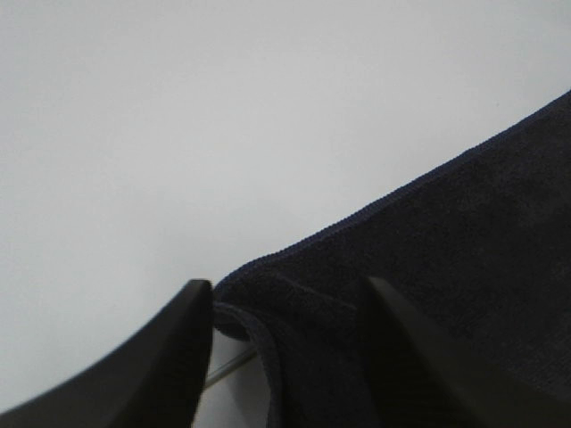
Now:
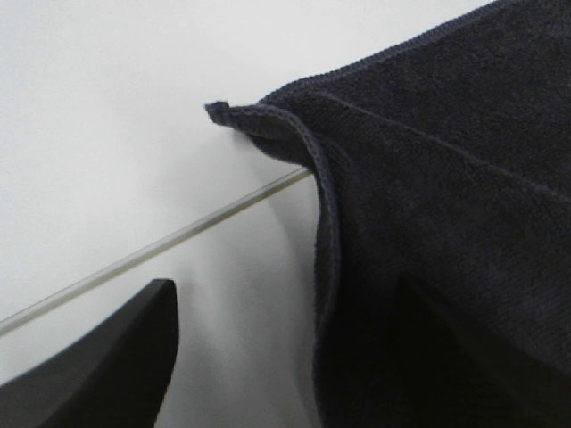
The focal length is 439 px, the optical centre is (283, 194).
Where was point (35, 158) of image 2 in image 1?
[17, 354]
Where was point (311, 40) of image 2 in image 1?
[261, 228]
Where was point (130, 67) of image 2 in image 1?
[108, 261]
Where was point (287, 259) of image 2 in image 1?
out of view
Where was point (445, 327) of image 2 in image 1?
on the gripper
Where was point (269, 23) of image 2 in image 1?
[227, 215]
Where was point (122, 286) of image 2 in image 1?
out of view
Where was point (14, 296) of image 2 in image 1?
out of view
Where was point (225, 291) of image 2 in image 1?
out of view
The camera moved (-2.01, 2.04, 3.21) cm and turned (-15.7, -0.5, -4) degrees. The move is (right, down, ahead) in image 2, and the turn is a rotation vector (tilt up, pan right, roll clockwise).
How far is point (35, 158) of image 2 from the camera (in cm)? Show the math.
In image 1: (17, 354)
Lens distortion: small
Without the rotation = (17, 354) rotated by (15.7, 0.5, 4) degrees = (30, 210)
Disparity in y = 210 - 158 = 52 px
Pixels from centre = 210 - 194 = 16 px
Depth = (focal length × move down - pixels from centre × move ahead) / disparity = (439 × 2.04 - 16 × 3.21) / 52 = (895.56 - 51.36) / 52 = 844.2 / 52 = 16.2 cm
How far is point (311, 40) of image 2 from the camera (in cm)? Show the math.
In image 1: (261, 228)
Lens distortion: small
Without the rotation = (261, 228) rotated by (15.7, 0.5, 4) degrees = (266, 105)
Disparity in y = 105 - 40 = 65 px
Pixels from centre = 105 - 194 = -89 px
Depth = (focal length × move down - pixels from centre × move ahead) / disparity = (439 × 2.04 - (-89) × 3.21) / 65 = (895.56 - (-285.69)) / 65 = 1181.25 / 65 = 18.2 cm
